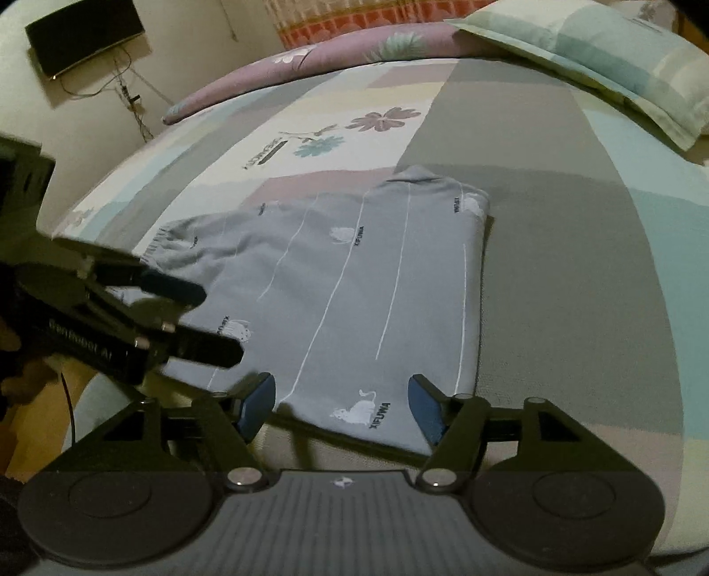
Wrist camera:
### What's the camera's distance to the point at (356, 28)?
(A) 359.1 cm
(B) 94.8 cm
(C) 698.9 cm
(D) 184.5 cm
(D) 184.5 cm

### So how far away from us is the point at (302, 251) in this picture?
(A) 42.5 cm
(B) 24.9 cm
(B) 24.9 cm

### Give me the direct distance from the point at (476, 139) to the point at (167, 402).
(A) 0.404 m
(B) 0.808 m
(A) 0.404 m

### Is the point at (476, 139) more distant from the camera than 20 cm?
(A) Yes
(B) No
(A) Yes

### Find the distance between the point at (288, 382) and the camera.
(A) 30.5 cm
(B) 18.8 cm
(B) 18.8 cm

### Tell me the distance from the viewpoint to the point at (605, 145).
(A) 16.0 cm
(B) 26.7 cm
(B) 26.7 cm

